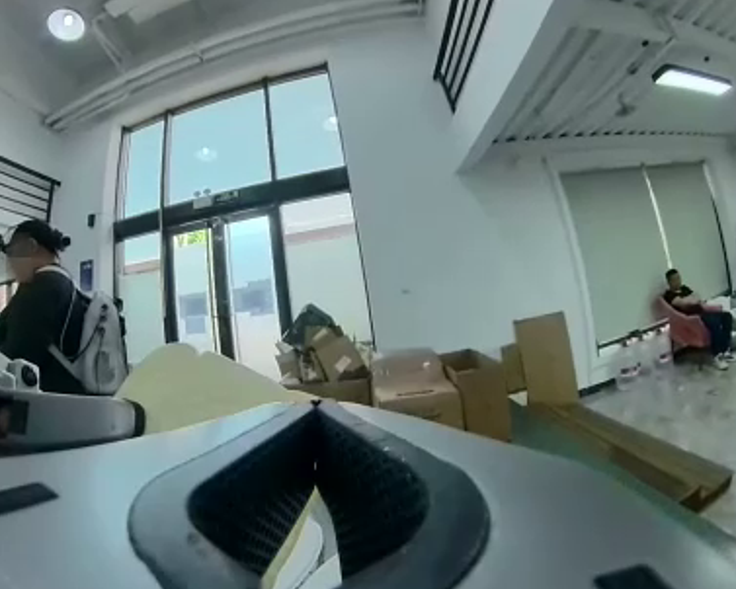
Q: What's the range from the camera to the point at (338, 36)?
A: Close to 10.5ft.
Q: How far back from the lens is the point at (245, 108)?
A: Roughly 11.2ft from the viewpoint.
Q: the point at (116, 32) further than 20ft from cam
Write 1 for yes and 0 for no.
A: 0
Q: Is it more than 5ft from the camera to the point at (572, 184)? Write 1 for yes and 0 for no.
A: 1
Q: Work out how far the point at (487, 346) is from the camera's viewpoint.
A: Its depth is about 9.8ft.
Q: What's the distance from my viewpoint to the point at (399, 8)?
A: 9.5ft or so.
